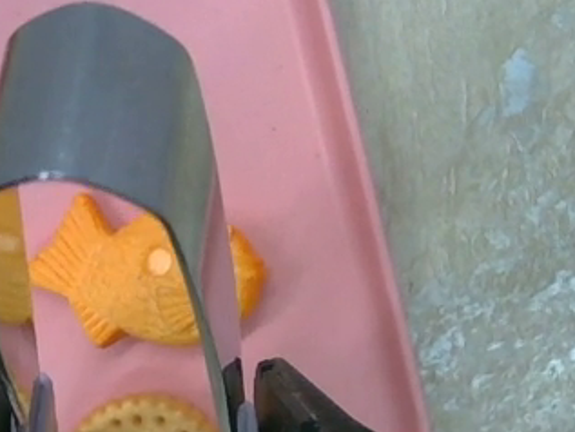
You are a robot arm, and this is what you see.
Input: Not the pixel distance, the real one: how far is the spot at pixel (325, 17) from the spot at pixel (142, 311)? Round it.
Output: Somewhere around 9 cm.
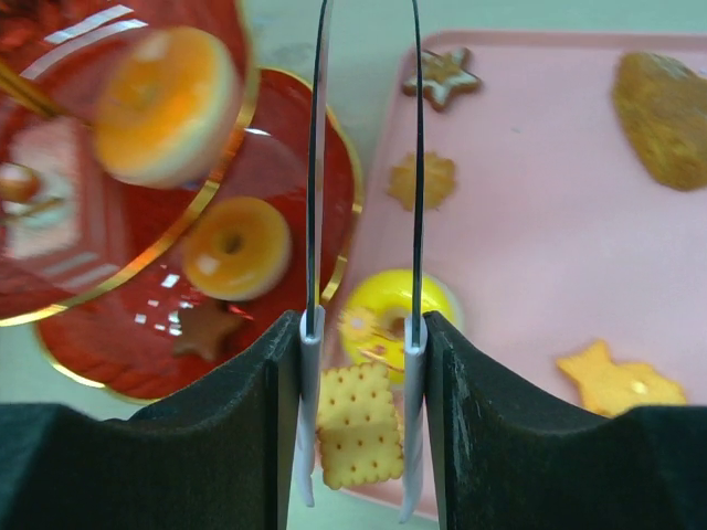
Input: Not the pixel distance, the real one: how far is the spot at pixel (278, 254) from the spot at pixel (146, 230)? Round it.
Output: Somewhere around 11 cm.
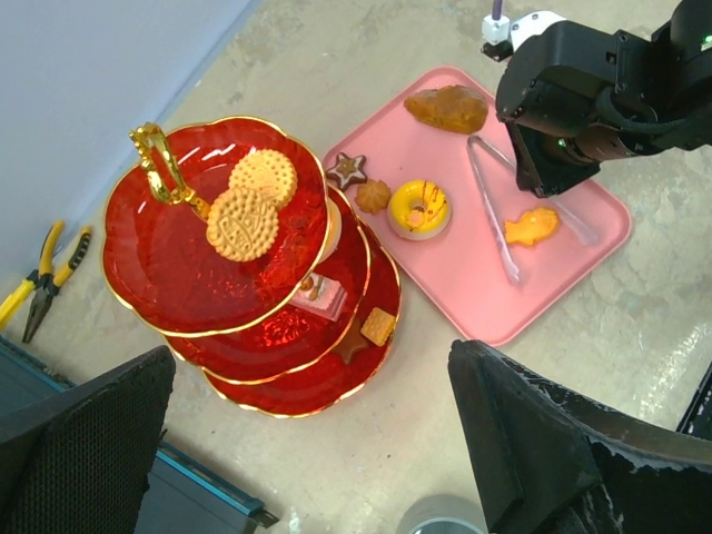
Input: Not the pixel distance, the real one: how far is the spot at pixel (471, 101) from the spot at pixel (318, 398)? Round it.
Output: Somewhere around 38 cm.
